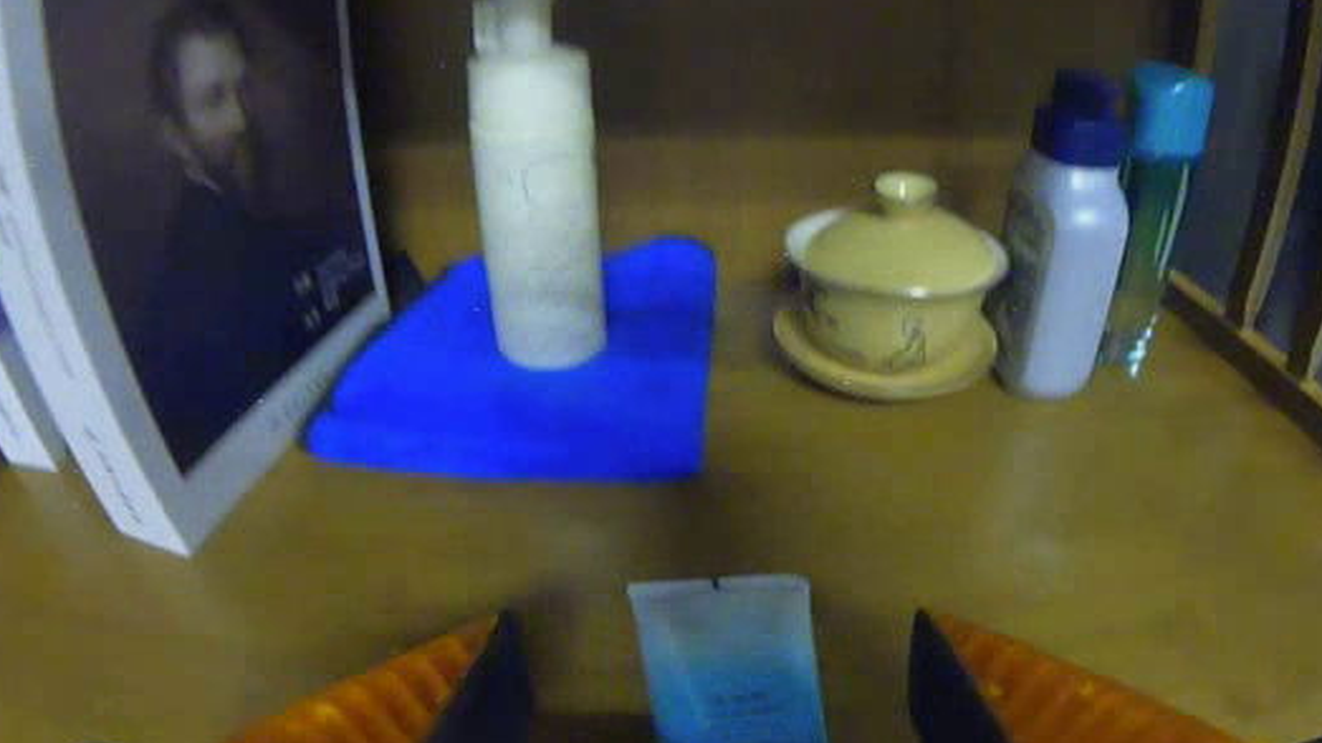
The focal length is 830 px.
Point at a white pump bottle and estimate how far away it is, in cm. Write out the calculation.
Location: (534, 157)
Endpoints: (468, 145), (594, 137)
Apparent size = √((594 − 468)² + (145 − 137)²) = 126 px
Physical size ≈ 4.3 cm
Depth = focal length × physical size / apparent size = 830 × 4.3 / 126 = 28.3 cm
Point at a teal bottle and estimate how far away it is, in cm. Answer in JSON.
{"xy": [1153, 200], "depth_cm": 29.0}
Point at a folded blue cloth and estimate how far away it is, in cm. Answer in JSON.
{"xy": [549, 428], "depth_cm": 26.0}
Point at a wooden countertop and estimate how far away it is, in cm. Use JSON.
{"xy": [1095, 529], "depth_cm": 23.1}
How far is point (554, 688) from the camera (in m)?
0.178
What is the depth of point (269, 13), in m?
0.238
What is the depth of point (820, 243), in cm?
30.2
